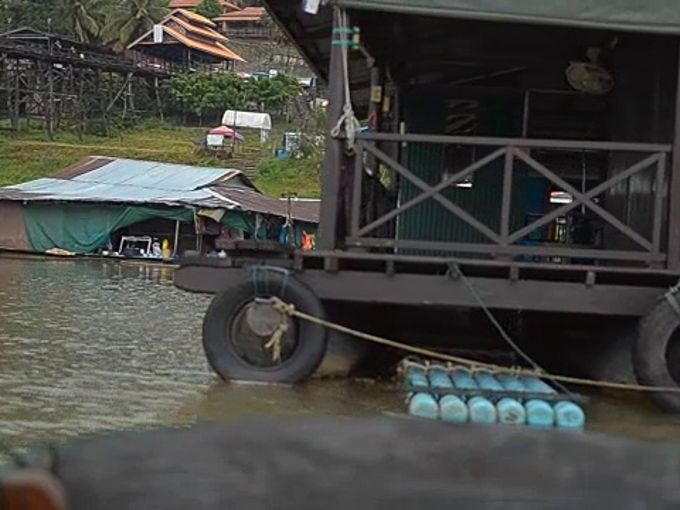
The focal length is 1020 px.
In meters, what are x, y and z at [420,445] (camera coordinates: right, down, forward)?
(0.18, 0.44, 2.32)

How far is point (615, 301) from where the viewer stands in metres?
7.04

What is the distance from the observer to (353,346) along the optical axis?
821 centimetres

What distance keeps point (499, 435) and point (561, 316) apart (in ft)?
18.3

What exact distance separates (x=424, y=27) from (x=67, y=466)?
24.8 ft

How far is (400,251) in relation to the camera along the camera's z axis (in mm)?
9721

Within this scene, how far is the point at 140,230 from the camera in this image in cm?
2995

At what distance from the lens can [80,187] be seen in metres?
30.0

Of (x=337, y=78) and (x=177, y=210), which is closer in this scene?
(x=337, y=78)

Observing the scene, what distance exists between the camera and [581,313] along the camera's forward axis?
23.4 ft

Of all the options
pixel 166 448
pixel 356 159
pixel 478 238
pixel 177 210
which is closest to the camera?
pixel 166 448

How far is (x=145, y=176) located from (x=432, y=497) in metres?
30.0

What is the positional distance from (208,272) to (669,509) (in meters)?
5.51

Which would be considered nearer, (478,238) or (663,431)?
(663,431)

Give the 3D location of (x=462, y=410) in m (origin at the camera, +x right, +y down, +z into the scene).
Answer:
(0.72, 0.91, 5.93)

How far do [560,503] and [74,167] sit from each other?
3238 centimetres

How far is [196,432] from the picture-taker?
7.66 ft

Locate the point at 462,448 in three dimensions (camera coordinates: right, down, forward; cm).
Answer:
(28, 44, 230)

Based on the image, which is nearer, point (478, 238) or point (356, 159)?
point (356, 159)

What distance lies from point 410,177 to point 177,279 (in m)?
1.85

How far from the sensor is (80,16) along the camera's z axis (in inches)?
2261

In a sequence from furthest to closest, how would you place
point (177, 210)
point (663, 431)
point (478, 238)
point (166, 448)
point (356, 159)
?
point (177, 210)
point (478, 238)
point (356, 159)
point (663, 431)
point (166, 448)

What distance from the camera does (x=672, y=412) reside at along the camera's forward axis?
676 centimetres
